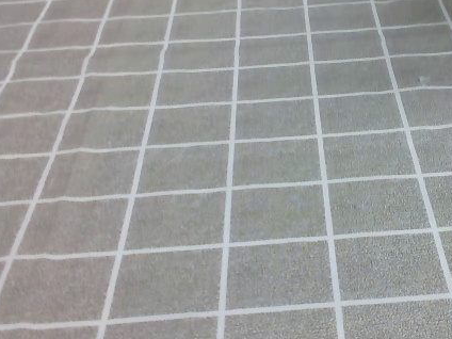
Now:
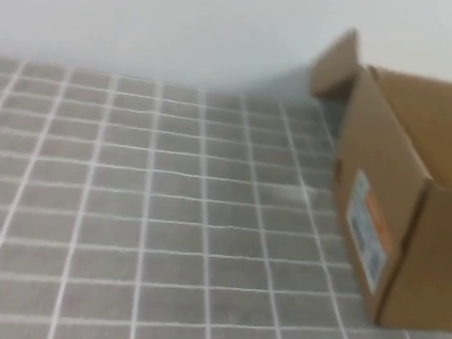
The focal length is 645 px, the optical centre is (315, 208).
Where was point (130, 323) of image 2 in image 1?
[312, 97]
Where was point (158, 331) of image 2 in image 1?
[342, 100]
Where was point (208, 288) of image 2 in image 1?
[389, 57]
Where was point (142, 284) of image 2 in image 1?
[316, 62]
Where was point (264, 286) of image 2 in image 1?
out of view
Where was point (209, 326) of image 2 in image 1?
[398, 91]
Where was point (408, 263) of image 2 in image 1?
out of view
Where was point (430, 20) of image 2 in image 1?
out of view
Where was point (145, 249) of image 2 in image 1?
[312, 31]
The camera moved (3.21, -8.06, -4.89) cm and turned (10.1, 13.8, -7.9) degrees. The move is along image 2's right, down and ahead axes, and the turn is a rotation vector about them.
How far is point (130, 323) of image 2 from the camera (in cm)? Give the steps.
Same point in image 1: (312, 97)
Lens distortion: small
Corrected for the turn = (312, 97) rotated by (-10.1, -13.8, 7.9) degrees = (163, 200)
Parallax in y = 200 - 323 = -123 px
Pixels from centre = 200 - 208 = -8 px
Depth = (focal length × move down - pixels from centre × move ahead) / parallax = (645 × (-8.06) - (-8) × (-4.89)) / (-123) = (-5198.7 - 39.12) / (-123) = -5237.82 / (-123) = 42.6 cm
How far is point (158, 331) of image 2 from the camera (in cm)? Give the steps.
Same point in image 1: (342, 100)
Lens distortion: small
Corrected for the turn = (342, 100) rotated by (-10.1, -13.8, 7.9) degrees = (193, 208)
Parallax in y = 208 - 331 = -123 px
Pixels from centre = 208 - 208 = 0 px
Depth = (focal length × move down - pixels from centre × move ahead) / parallax = (645 × (-8.06) - 0 × (-4.89)) / (-123) = (-5198.7 - 0) / (-123) = -5198.7 / (-123) = 42.3 cm
